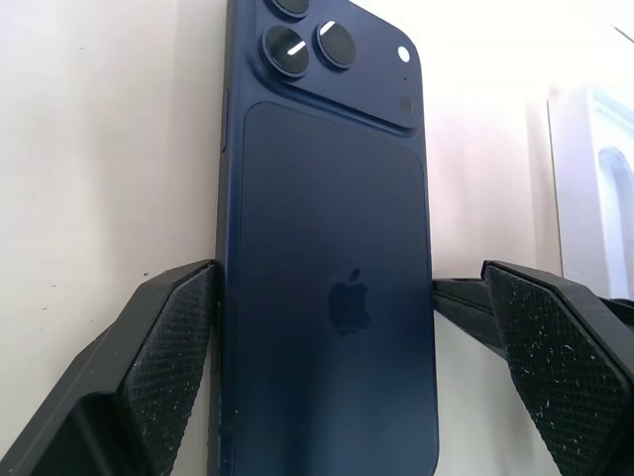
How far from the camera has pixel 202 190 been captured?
11.1cm

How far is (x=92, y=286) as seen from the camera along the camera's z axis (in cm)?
9.3

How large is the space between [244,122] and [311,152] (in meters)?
0.022

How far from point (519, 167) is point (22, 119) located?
0.214 m

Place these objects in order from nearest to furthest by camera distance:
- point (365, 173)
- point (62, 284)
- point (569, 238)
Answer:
point (62, 284) < point (365, 173) < point (569, 238)

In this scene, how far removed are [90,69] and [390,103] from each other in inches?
3.65

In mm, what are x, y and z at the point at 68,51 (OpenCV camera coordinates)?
(-64, -48, 98)

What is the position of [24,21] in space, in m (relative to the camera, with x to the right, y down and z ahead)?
(-0.072, -0.053, 0.094)

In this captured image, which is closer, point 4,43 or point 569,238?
point 4,43

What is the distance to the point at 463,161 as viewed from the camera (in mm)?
181

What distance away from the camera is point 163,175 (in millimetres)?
106

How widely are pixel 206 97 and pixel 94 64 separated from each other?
0.097 feet

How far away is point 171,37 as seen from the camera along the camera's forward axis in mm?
113

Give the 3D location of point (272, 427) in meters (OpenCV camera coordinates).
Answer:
(-0.011, 0.048, 0.098)

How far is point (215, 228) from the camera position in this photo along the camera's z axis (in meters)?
0.111

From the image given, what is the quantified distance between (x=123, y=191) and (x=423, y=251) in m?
0.099

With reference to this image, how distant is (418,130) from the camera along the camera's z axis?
145 millimetres

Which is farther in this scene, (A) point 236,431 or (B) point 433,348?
(B) point 433,348

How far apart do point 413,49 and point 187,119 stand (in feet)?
0.293

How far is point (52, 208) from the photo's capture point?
9.2 centimetres

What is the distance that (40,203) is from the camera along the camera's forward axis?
9.0cm

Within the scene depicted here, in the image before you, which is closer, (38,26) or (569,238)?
(38,26)

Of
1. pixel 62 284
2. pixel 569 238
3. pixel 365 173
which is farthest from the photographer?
pixel 569 238
